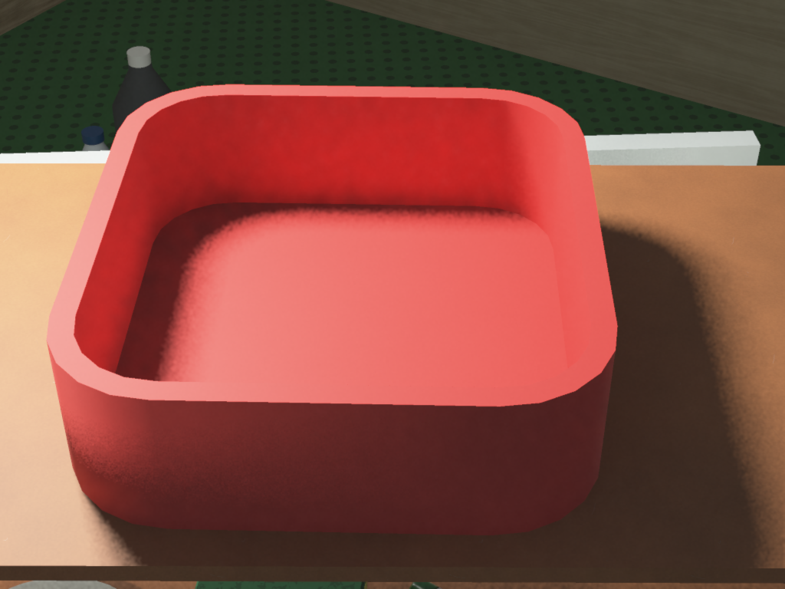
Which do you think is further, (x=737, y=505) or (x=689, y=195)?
(x=689, y=195)

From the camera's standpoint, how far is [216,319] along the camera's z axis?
1.410 ft

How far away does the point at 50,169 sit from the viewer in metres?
0.51

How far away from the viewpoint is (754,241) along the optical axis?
47.0cm

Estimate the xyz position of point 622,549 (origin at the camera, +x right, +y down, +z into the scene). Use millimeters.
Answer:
(62, 69, 357)

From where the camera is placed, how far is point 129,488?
0.35 meters

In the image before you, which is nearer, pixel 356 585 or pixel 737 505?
pixel 737 505

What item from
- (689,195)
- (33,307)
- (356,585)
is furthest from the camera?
(356,585)

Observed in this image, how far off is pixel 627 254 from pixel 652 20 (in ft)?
10.06

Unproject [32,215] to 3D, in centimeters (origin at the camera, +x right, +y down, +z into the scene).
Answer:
(-13.1, -2.9, 48.2)

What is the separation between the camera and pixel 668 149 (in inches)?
37.11

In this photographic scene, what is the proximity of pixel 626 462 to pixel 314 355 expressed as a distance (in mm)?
102

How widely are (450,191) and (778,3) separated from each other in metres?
2.94

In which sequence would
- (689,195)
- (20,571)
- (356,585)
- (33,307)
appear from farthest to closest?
(356,585) > (689,195) > (33,307) > (20,571)

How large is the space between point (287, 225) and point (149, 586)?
0.22 m

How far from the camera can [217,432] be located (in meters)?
0.34

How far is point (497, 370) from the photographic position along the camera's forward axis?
0.41 meters

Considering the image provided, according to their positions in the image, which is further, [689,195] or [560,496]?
[689,195]

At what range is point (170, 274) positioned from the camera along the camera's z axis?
1.474ft

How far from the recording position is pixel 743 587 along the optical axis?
1.998 ft

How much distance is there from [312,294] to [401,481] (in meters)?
0.11

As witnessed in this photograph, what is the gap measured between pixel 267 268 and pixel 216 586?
0.18 metres

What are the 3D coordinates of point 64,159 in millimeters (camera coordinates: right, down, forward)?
(-230, -94, 928)
